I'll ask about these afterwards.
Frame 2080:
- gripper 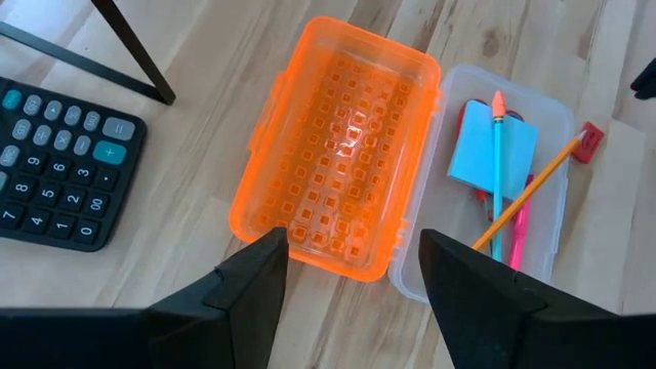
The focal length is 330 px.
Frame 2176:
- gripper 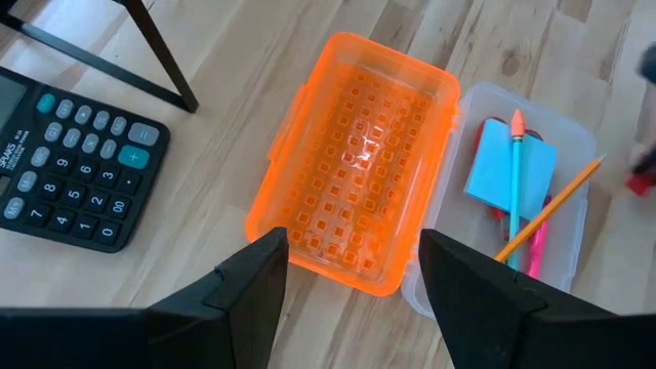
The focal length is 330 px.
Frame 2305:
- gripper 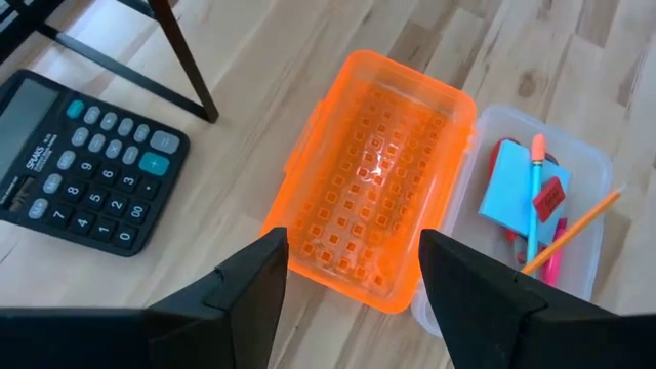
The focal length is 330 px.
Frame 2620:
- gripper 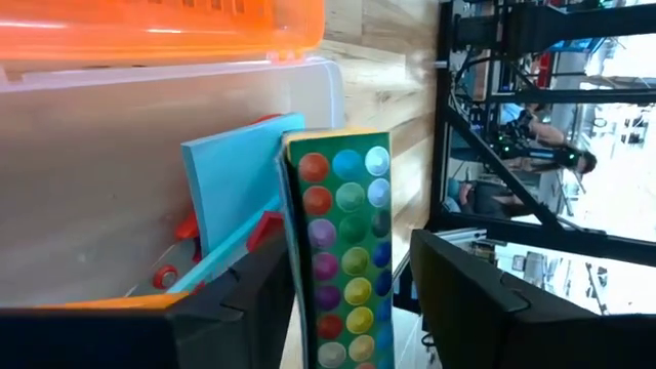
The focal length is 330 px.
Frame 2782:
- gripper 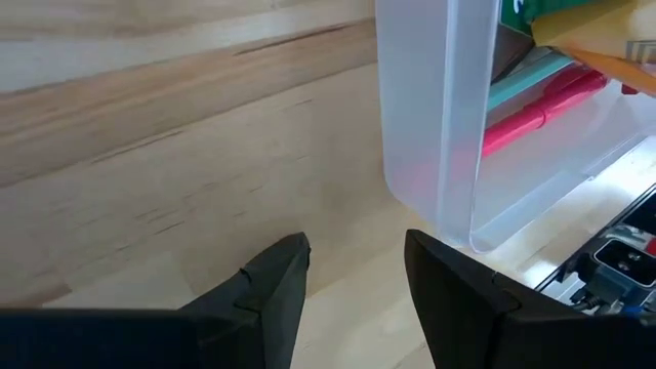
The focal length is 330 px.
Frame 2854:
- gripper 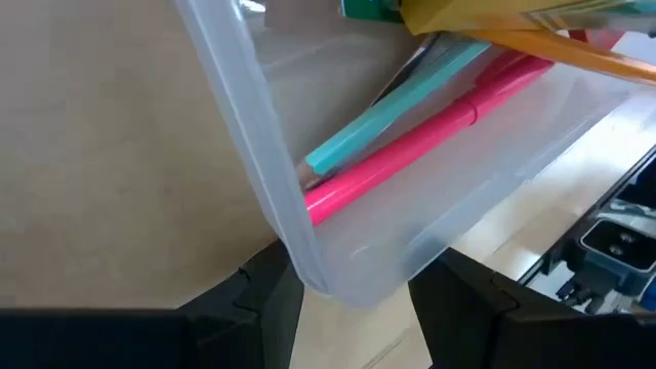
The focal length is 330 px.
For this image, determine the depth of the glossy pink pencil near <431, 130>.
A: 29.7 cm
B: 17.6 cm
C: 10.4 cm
C

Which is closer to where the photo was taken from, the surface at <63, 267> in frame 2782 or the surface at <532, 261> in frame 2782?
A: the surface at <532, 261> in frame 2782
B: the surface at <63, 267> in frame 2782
B

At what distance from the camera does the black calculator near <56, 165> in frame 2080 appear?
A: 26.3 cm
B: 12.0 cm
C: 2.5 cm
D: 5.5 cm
A

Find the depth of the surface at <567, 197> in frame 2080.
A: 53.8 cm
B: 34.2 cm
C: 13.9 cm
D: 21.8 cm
B

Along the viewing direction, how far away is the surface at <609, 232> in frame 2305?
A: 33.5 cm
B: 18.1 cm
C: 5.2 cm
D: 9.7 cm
A

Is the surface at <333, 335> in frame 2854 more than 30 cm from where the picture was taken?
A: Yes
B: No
B

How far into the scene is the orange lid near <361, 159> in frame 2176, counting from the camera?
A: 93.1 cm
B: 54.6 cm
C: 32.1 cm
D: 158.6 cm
C

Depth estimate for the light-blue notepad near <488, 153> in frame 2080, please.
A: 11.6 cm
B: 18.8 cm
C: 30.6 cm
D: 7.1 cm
C

